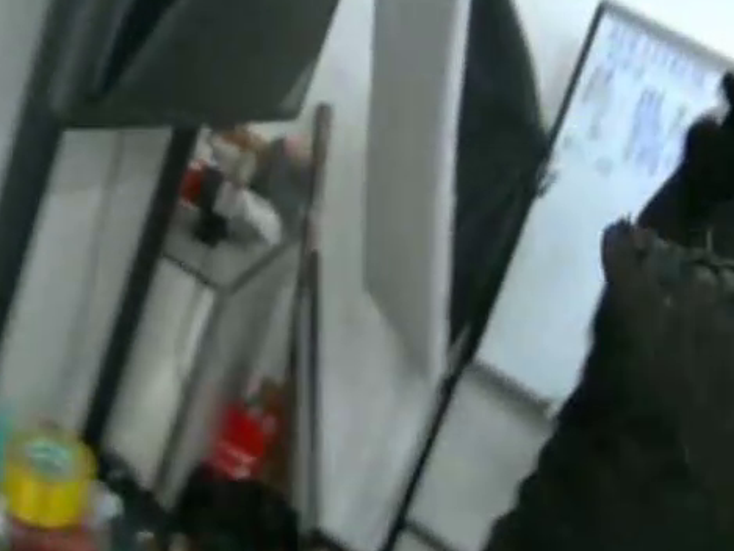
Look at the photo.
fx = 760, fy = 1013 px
Input: Distance of the surface at (367, 403) from the lens?
(A) 2.7 m
(B) 1.3 m
(C) 5.5 m
(D) 0.6 m
Output: A
Input: What distance separates the surface at (388, 456) from the camera?
(A) 5.1 m
(B) 2.7 m
Output: B
Input: Given the surface at (449, 479) and the surface at (659, 154), return the one closer to the camera.
(A) the surface at (659, 154)
(B) the surface at (449, 479)
Output: A
Input: Can you estimate how far the surface at (654, 279) is from the surface at (659, 154)?
(A) 2.4 m
(B) 10.6 m
(C) 5.1 m
Output: A
